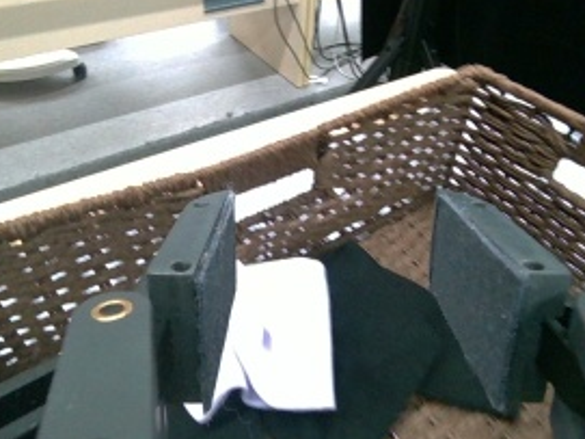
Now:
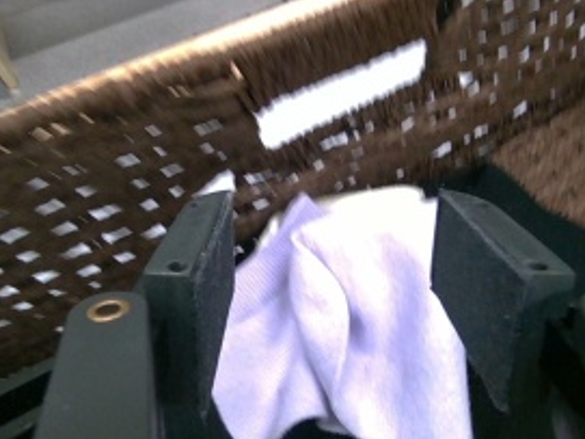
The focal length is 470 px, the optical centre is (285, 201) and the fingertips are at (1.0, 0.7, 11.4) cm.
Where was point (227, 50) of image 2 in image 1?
[195, 172]
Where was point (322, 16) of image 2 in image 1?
[248, 154]
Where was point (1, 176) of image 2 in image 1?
[60, 238]
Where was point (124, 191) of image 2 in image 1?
[126, 251]
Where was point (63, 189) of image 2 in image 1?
[93, 248]
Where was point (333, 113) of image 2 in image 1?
[257, 209]
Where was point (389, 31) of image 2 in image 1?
[287, 163]
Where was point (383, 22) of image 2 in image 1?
[283, 158]
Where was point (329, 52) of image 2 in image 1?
[252, 174]
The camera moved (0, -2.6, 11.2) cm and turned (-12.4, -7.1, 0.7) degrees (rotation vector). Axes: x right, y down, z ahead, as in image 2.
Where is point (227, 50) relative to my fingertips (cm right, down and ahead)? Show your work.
Match in image 1: (195, 172)
Lens distortion: small, but the parallax is too slight for a reliable depth
Depth by eye ≈ 14.4 cm
Right of the camera = (x - centre x) × depth / focal length = (227 - 285) × 14.4 / 470 = -1.8 cm
Down from the camera = (y - centre y) × depth / focal length = (50 - 201) × 14.4 / 470 = -4.6 cm
Offset = (right, down, depth) - fingertips = (-1.8, -4.6, 14.4) - (1.0, 0.7, 11.4) = (-2.8, -5.3, 3.0) cm
Is that point where the fingertips would close? no
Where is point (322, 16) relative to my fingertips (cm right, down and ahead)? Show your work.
Match in image 1: (248, 154)
Lens distortion: small
With the camera's turn undone = (248, 154) rotated by (12.4, 7.1, -0.7) degrees = (305, 48)
Parallax in y = 48 - 16 = 32 px
Pixels from centre = 48 - 201 = -153 px
Depth = (focal length × move down - pixels from centre × move ahead) / parallax = (470 × (-2.6) - (-153) × 11.2) / 32 = (-1222 - (-1713.6)) / 32 = 491.6 / 32 = 15.4 cm
Right of the camera = (x - centre x) × depth / focal length = (322 - 285) × 15.4 / 470 = 1.2 cm
Down from the camera = (y - centre y) × depth / focal length = (16 - 201) × 15.4 / 470 = -6.1 cm
Offset = (right, down, depth) - fingertips = (1.2, -6.1, 15.4) - (1.0, 0.7, 11.4) = (0.2, -6.8, 4.0) cm
Is that point where the fingertips would close? no
